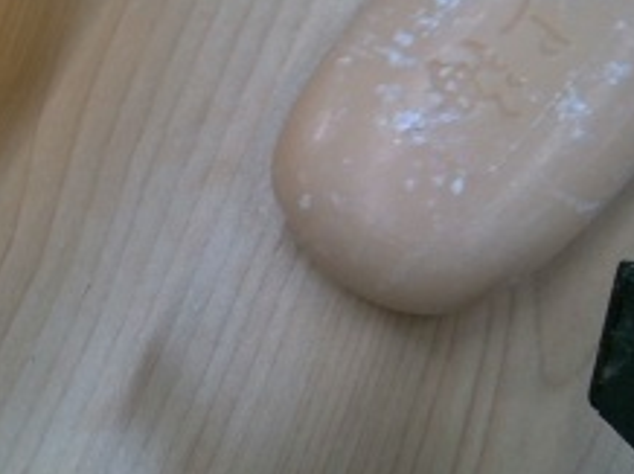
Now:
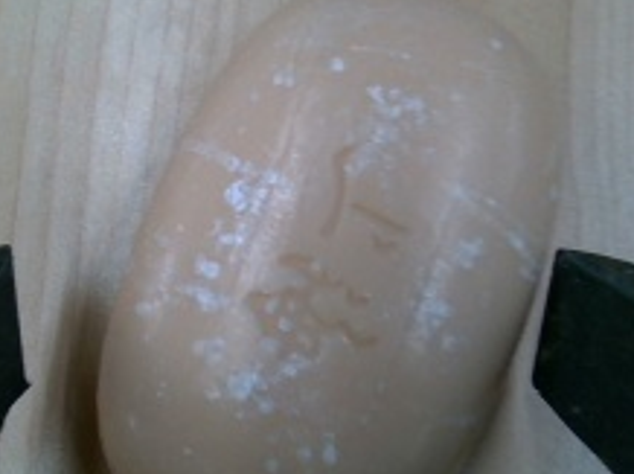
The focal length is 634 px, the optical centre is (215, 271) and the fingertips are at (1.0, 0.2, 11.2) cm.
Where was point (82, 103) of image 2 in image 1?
out of view
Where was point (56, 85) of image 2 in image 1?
out of view
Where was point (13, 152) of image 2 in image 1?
out of view
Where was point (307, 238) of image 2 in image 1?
[488, 32]
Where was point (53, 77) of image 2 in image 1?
out of view
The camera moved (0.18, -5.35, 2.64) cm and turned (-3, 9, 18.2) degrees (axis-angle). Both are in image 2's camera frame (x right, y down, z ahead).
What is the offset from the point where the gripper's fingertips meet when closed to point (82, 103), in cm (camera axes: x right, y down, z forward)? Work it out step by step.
Match in image 1: out of view, so can't triangulate
Depth by eye ≈ 12.1 cm
Right of the camera = (x − centre x) × depth ÷ focal length = (82 − 215) × 12.1 ÷ 634 = -2.5 cm
Down from the camera = (y − centre y) × depth ÷ focal length = (103 − 271) × 12.1 ÷ 634 = -3.2 cm
Offset = (right, down, depth) − fingertips = (-2.5, -3.2, 12.1) − (1.0, 0.2, 11.2) = (-3.5, -3.4, 0.9) cm
Between the fingers? no
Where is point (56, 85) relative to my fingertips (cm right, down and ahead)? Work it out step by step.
Match in image 1: out of view, so can't triangulate
Depth by eye ≈ 12.2 cm
Right of the camera = (x − centre x) × depth ÷ focal length = (56 − 215) × 12.2 ÷ 634 = -3.1 cm
Down from the camera = (y − centre y) × depth ÷ focal length = (85 − 271) × 12.2 ÷ 634 = -3.6 cm
Offset = (right, down, depth) − fingertips = (-3.1, -3.6, 12.2) − (1.0, 0.2, 11.2) = (-4.1, -3.8, 1.0) cm
Between the fingers? no
